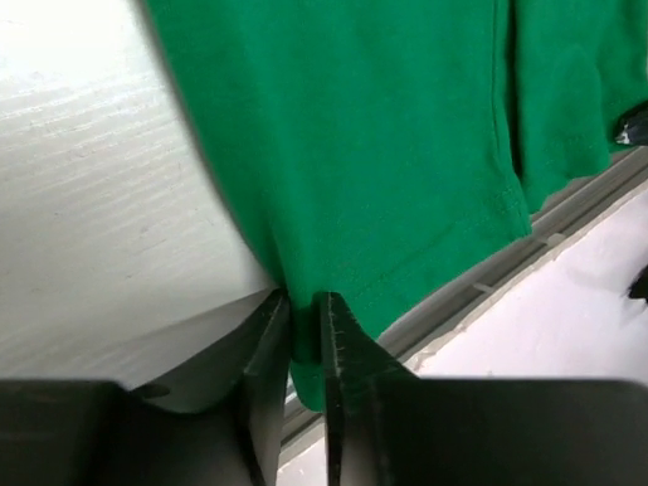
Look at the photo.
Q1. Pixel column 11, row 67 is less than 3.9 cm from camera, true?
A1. No

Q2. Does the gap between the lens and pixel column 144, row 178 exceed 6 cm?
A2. Yes

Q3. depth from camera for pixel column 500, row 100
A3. 18.3 cm

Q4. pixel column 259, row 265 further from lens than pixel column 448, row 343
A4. No

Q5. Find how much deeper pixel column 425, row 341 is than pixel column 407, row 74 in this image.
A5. 5.5 cm

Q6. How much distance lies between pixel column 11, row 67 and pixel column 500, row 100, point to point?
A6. 15.6 cm

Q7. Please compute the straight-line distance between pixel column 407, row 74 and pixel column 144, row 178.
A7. 8.4 cm

